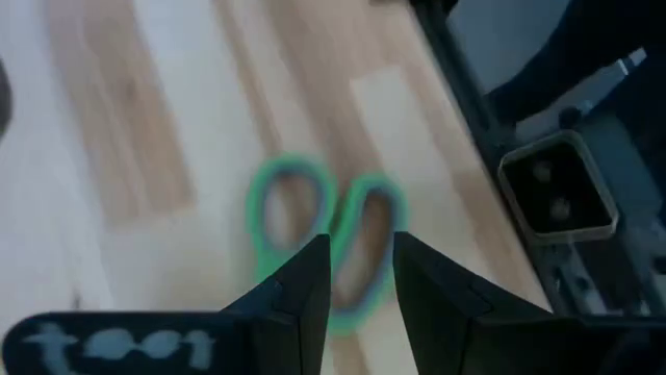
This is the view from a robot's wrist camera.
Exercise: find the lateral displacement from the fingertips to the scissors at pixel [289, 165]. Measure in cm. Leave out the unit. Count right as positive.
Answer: -3.0
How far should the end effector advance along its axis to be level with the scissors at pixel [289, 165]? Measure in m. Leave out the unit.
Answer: 0.048
